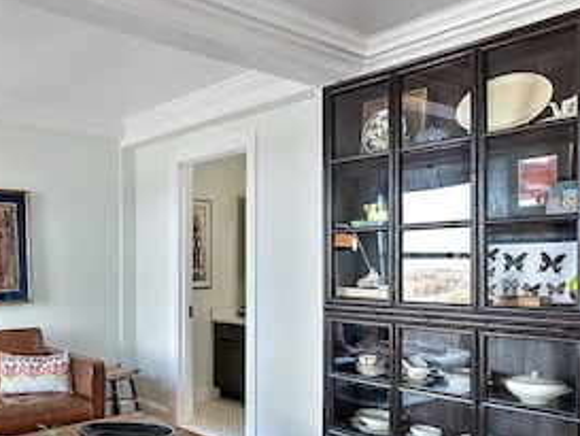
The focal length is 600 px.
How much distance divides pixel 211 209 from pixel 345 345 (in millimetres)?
2792

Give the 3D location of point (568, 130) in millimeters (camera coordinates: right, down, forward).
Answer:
(1065, -335, 2829)

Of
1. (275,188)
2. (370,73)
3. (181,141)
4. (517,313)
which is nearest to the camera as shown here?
(517,313)

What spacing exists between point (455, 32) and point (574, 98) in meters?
0.68

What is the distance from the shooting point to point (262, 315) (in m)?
4.12

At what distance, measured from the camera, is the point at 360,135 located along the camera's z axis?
11.3 ft

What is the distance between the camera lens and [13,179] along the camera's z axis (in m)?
4.39

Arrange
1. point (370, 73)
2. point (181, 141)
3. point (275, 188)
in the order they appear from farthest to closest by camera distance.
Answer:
point (181, 141), point (275, 188), point (370, 73)

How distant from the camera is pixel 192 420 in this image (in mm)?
4872

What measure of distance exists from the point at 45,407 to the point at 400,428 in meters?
2.06

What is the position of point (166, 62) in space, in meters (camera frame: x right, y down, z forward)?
(-0.76, -0.93, 3.63)

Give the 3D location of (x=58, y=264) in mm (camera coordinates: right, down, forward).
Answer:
(-1899, 376, 4657)

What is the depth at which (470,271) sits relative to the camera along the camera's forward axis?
2.96 m

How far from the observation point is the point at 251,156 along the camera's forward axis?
428 centimetres

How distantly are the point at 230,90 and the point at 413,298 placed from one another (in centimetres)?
186

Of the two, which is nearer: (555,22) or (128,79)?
(555,22)

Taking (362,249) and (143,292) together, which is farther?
(143,292)

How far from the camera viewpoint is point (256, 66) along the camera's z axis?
315cm

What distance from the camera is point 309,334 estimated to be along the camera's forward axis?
3853 millimetres

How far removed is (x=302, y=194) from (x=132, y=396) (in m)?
2.23

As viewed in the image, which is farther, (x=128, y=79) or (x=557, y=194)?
(x=128, y=79)

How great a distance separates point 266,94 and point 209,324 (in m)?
2.60

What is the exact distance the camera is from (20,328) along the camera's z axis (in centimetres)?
424
